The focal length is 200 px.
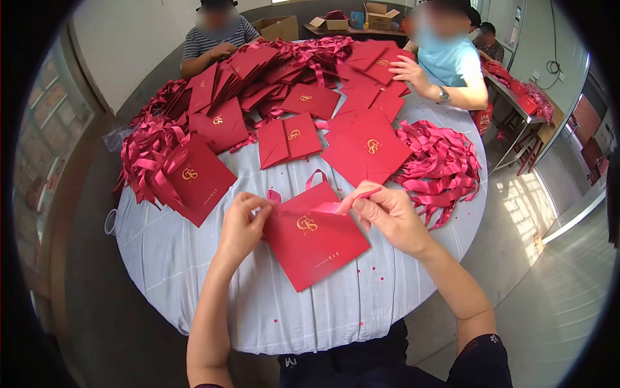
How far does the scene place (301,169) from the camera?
42.2 cm

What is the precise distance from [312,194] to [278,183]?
93mm

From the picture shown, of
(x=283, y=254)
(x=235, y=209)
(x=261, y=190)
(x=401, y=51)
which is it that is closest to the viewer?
(x=235, y=209)

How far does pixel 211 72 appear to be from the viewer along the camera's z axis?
43.3 centimetres

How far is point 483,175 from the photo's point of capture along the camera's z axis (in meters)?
0.381

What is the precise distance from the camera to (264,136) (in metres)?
0.465

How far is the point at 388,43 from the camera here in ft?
1.494

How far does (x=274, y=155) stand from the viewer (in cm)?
42.0

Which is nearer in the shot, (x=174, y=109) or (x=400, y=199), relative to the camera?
(x=400, y=199)

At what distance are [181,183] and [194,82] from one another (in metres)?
0.411

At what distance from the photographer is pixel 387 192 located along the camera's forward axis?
0.216m

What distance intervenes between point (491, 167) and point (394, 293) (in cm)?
163.4

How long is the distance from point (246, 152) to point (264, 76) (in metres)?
0.294

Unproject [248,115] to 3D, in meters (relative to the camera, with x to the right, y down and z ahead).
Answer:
(-0.205, -0.239, 0.526)

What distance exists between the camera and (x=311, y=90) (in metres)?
0.544

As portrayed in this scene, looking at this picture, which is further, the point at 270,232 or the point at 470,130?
the point at 470,130

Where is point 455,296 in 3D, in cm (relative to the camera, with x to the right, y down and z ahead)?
(21.3, 15.5, 22.7)

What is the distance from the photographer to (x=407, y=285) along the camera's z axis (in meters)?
0.283

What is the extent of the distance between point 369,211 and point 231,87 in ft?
1.593

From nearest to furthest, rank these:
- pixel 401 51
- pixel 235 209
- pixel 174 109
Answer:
1. pixel 235 209
2. pixel 401 51
3. pixel 174 109

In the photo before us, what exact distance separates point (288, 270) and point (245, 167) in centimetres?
25.3

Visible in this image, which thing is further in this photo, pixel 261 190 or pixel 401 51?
pixel 401 51

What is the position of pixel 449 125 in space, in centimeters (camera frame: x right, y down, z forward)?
(39.3, -21.4, 47.5)
